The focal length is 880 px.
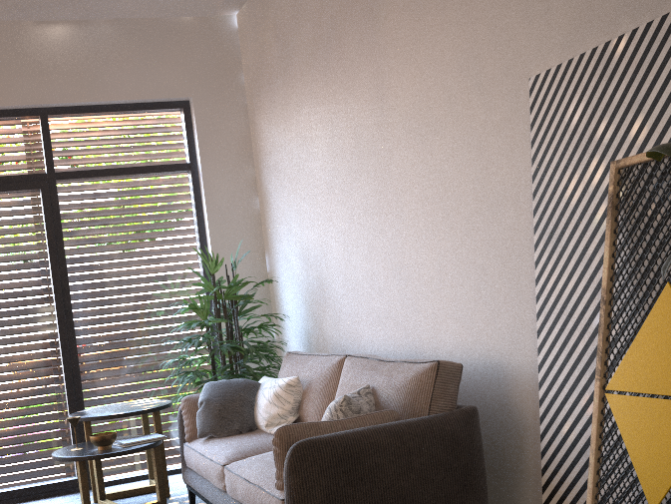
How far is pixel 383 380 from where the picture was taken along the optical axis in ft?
13.7

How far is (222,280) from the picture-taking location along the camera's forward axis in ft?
21.3

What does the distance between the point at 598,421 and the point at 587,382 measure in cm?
27

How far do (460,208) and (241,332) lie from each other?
8.18 feet

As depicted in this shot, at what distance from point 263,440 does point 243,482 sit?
0.71 meters

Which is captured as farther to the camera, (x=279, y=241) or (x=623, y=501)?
(x=279, y=241)

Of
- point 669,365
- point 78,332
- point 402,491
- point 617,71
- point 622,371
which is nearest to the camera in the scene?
point 669,365

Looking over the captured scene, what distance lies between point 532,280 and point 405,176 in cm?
119

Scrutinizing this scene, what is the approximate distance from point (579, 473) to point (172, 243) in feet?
14.3

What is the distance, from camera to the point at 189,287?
275 inches

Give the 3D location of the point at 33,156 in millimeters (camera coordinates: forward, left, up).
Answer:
(6620, 2292, 729)

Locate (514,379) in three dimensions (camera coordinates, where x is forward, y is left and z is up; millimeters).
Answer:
(3917, -786, -563)

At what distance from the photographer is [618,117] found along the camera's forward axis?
3.14m

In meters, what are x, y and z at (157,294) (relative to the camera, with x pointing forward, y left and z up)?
(6.88, 1.41, -0.34)

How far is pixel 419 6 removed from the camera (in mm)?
4413

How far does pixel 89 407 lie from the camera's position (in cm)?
661

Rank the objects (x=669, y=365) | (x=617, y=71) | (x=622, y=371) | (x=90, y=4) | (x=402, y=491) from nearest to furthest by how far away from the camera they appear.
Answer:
1. (x=669, y=365)
2. (x=622, y=371)
3. (x=617, y=71)
4. (x=402, y=491)
5. (x=90, y=4)

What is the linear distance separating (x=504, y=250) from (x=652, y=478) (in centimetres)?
138

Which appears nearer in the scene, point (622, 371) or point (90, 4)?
point (622, 371)

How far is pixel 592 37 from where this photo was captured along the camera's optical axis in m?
3.28

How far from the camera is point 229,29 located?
23.3 ft

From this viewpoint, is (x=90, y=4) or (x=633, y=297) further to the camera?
(x=90, y=4)

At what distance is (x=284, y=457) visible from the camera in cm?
367
